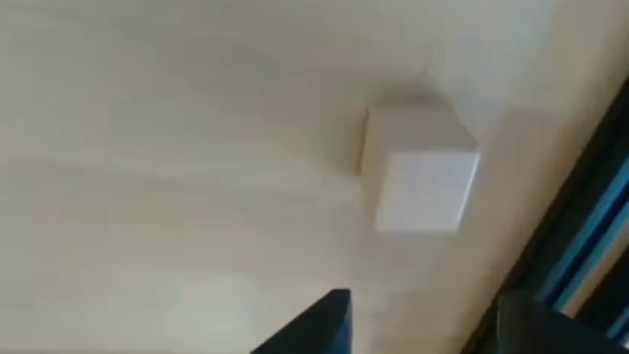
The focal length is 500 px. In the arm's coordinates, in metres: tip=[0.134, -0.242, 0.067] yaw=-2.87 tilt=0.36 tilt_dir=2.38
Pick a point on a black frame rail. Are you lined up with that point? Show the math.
Black frame rail: pixel (628, 198)
Going straight down, the gripper lands at: (381, 186)
Offset right in the image ≈ 0.097 m
Offset up in the image ≈ -0.023 m
Image right, in the arm's axes = (cos(yaw), sin(yaw)) = (cos(-2.87), sin(-2.87)) = (-0.963, -0.268)
Image up, in the arm's axes = (-sin(yaw), cos(yaw)) = (0.268, -0.963)
Move = offset right × image right + offset up × image up = 0.097 × (-0.963, -0.268) + (-0.023) × (0.268, -0.963) = (-0.100, -0.004) m
Target = tip + move = (0.134, -0.242) + (-0.100, -0.004) = (0.034, -0.246) m
Length of the move = √((-0.100)² + (-0.004)²) = 0.100 m
Lined up (within 0.02 m)? 0.100 ≥ 0.02, so no
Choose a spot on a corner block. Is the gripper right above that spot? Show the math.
Corner block: pixel (421, 169)
Going straight down, the gripper lands at: (381, 186)
Offset right in the image ≈ 0.012 m
Offset up in the image ≈ 0.006 m
Image right, in the arm's axes = (cos(yaw), sin(yaw)) = (cos(-2.87), sin(-2.87)) = (-0.963, -0.268)
Image up, in the arm's axes = (-sin(yaw), cos(yaw)) = (0.268, -0.963)
Move = offset right × image right + offset up × image up = 0.012 × (-0.963, -0.268) + 0.006 × (0.268, -0.963) = (-0.010, -0.009) m
Target = tip + move = (0.134, -0.242) + (-0.010, -0.009) = (0.124, -0.251) m
Length of the move = √((-0.010)² + (-0.009)²) = 0.013 m
Lined up (within 0.02 m)? 0.013 < 0.02, so yes
